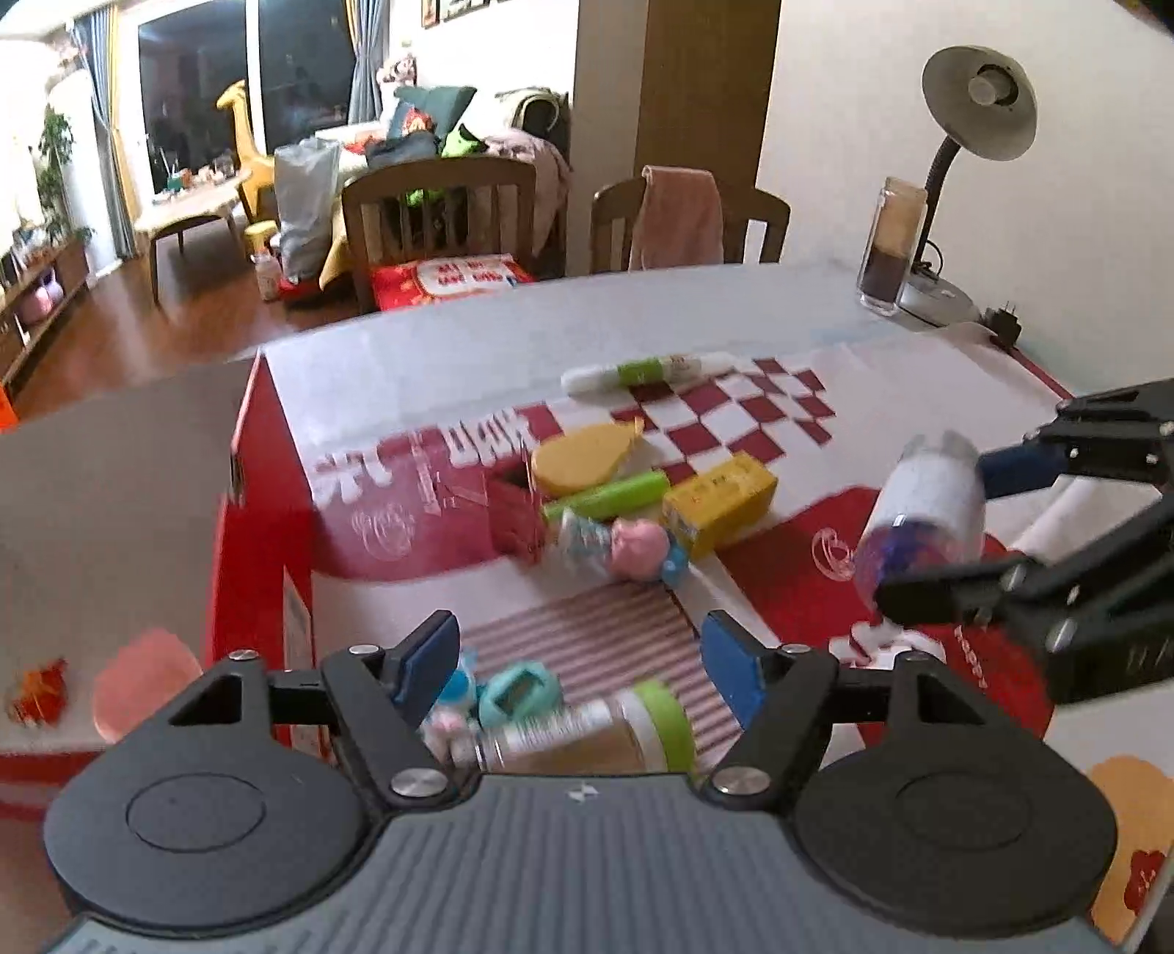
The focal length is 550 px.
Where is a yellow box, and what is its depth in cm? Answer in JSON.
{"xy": [727, 498], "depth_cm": 29.6}
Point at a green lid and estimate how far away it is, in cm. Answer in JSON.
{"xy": [670, 720], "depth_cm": 18.8}
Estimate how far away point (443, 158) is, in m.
1.03
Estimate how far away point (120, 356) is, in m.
1.86
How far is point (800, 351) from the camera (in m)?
0.49
